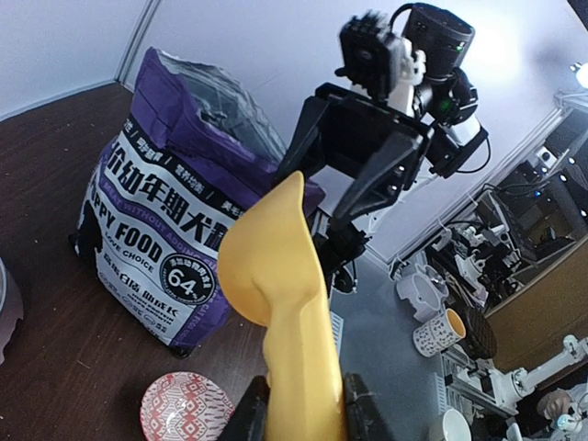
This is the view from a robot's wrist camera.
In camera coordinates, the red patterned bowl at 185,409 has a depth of 32.8 cm.
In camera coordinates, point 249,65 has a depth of 70.2 cm.
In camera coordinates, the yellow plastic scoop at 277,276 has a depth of 11.4 cm.
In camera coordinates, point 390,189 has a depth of 22.4 cm.
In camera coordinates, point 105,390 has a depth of 29.0 cm.
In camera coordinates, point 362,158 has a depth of 24.8 cm.
